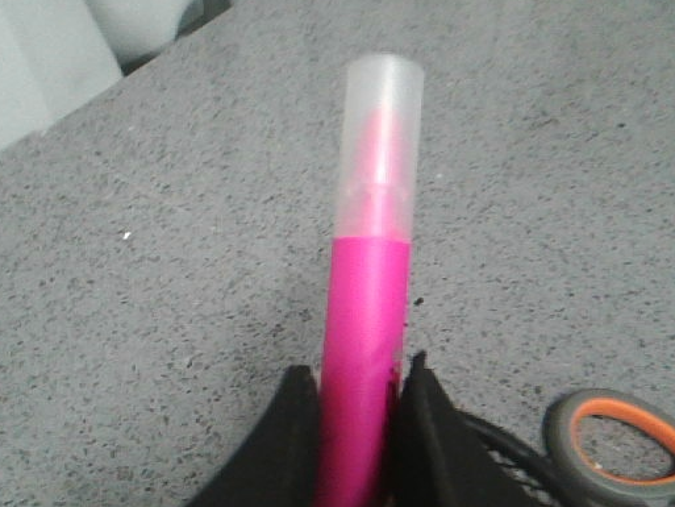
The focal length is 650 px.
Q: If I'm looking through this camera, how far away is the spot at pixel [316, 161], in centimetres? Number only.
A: 33.5
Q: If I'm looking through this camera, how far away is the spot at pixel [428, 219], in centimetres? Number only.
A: 30.8
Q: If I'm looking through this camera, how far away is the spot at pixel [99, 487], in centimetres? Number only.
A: 23.0
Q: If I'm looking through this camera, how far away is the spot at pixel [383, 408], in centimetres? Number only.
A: 11.1
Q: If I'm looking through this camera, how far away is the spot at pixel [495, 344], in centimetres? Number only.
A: 26.4
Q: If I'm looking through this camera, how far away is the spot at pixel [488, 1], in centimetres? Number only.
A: 43.3
